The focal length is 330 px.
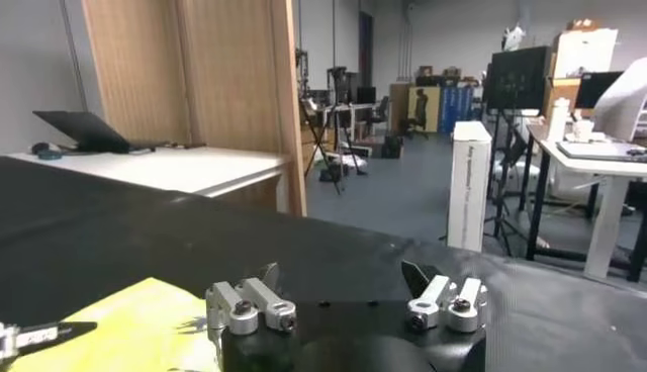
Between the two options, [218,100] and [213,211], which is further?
[218,100]

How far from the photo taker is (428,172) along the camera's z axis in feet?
13.879

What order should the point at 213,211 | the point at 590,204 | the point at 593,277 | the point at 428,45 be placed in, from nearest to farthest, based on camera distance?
the point at 593,277 < the point at 213,211 < the point at 590,204 < the point at 428,45

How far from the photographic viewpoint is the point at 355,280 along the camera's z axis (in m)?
0.451

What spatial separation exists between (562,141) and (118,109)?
7.364 ft

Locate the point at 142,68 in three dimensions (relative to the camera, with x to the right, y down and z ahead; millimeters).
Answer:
(-984, -659, 1768)

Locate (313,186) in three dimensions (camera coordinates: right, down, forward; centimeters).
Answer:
(-13.3, -5.5, 371.8)

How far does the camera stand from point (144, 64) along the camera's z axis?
1.762 metres

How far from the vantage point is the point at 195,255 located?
53.2 centimetres

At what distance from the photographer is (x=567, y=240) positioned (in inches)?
87.60

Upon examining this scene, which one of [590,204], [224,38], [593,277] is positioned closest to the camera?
[593,277]

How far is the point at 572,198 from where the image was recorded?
2799 mm

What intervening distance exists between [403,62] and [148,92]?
5804 mm

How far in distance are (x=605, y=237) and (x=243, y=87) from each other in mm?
1621

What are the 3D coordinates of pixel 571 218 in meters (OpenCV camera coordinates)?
(1.907, 0.212, 2.557)

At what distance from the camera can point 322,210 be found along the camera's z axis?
117.91 inches

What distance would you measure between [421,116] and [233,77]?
5319 mm

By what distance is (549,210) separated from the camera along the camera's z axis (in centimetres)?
274.5

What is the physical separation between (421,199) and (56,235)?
3.009m

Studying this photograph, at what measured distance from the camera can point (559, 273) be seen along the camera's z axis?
0.451 metres

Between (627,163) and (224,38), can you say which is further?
(224,38)

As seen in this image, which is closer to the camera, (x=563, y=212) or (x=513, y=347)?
(x=513, y=347)

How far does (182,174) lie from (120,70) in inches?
41.81
